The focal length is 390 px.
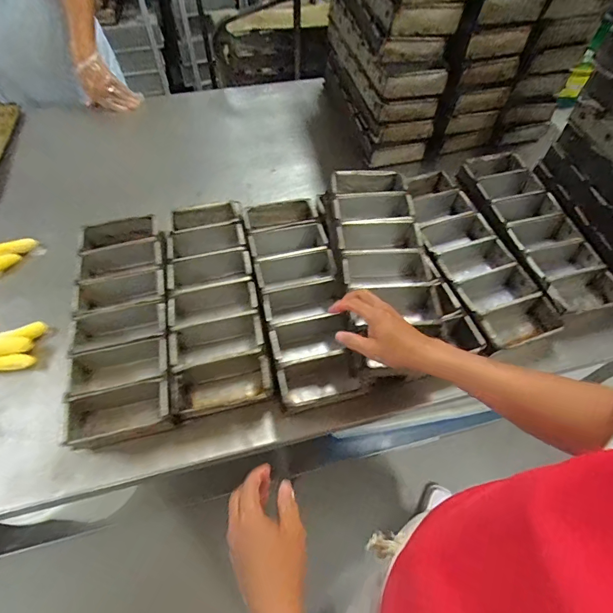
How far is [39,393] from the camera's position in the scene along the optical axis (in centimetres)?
70.4

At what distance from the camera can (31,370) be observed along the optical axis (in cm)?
72.3

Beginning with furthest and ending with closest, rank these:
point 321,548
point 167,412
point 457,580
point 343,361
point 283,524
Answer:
point 321,548 → point 343,361 → point 167,412 → point 283,524 → point 457,580

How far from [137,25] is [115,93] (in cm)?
119.9

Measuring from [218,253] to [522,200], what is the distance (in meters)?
0.720

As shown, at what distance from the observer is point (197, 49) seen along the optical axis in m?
1.979

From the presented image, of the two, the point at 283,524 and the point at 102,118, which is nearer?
the point at 283,524

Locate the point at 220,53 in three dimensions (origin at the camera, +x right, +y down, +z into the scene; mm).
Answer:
(-315, -932, 1441)

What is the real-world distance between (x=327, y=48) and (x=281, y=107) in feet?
0.682

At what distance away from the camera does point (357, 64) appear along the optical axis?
95.1 cm

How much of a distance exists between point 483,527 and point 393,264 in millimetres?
541

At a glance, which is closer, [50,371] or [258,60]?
[50,371]

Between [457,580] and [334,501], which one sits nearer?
[457,580]

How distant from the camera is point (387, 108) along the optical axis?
2.960 ft

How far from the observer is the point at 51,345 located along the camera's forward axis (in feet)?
2.460

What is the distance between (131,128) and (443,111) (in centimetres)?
88.3

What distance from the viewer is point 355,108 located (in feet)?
3.392

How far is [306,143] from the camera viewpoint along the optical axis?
112.2 centimetres

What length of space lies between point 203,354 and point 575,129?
0.958 metres

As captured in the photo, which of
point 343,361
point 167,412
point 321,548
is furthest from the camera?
point 321,548

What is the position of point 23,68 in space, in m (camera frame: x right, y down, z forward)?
(-0.871, -0.732, 1.204)

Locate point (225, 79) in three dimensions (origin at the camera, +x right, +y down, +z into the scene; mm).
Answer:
(-313, -877, 1513)

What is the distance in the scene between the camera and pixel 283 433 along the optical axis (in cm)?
68.1
